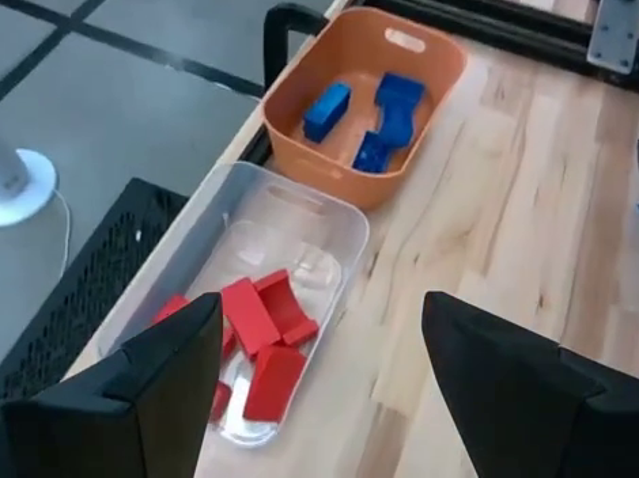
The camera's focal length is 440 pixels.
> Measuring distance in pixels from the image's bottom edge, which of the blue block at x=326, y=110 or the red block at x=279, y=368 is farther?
The blue block
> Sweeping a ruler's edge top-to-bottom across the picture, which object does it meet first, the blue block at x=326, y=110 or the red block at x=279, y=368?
The blue block
